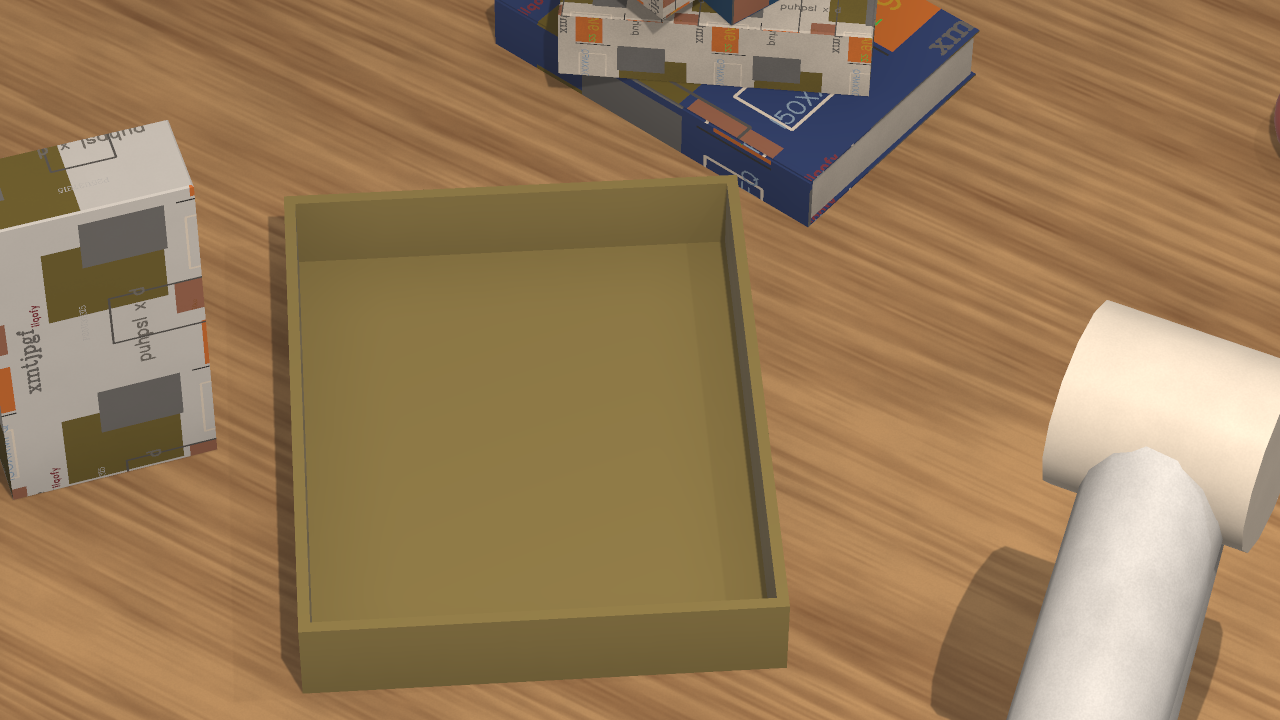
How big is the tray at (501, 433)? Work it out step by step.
Real span ≈ 20.4 cm
Endpoints: (292, 445), (766, 420)
Span in the image = √((766 - 292)² + (445 - 420)²) = 475 px
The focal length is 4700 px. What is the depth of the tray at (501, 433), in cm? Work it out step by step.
Depth = focal length · real span / span in the image = 4700 · 20.4 / 475 = 201.9 cm
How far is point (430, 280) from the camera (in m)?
2.124
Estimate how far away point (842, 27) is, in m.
2.142
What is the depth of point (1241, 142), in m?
2.191
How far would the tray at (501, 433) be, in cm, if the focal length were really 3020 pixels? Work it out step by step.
Depth = focal length · real span / span in the image = 3020 · 20.4 / 475 = 129.7 cm
